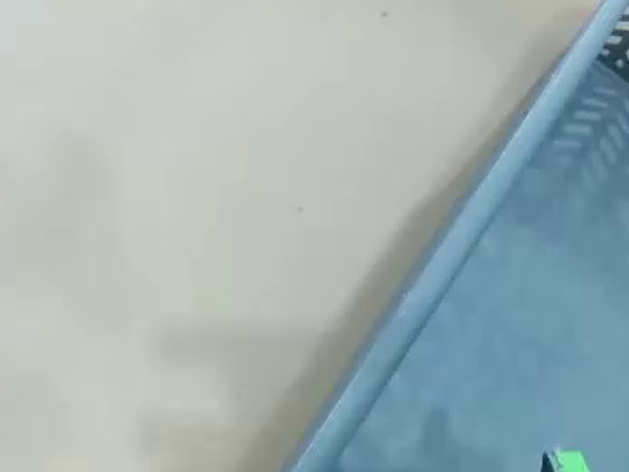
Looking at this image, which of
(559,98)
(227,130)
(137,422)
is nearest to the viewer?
(559,98)

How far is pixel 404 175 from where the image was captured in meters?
0.264

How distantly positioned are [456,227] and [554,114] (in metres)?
0.036

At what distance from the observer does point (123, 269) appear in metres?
0.246

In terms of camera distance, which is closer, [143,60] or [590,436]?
[590,436]

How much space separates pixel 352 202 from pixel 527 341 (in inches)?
3.50

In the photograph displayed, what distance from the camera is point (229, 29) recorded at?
0.273 metres

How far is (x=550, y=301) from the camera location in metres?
0.254

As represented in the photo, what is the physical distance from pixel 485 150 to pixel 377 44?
6.6 cm

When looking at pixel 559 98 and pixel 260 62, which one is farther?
pixel 260 62

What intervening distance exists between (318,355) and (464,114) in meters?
0.119

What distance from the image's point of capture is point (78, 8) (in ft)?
0.886

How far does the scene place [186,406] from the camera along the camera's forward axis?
0.775 feet

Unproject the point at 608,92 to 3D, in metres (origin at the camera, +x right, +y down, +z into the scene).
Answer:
(0.133, -0.070, 0.279)

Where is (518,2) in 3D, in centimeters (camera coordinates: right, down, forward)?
(9.3, -11.4, 29.0)

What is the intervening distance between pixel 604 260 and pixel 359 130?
0.117 m

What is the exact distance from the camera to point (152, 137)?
259 millimetres

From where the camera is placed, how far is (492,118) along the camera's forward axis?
27.4 centimetres

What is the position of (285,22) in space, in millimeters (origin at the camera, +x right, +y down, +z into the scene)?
(-14, -93, 276)

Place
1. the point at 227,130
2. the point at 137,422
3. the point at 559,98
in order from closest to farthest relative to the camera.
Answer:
the point at 559,98
the point at 137,422
the point at 227,130

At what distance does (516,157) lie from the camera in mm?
134

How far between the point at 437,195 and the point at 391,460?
0.350 feet

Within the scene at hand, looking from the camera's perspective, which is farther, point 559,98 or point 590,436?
point 590,436
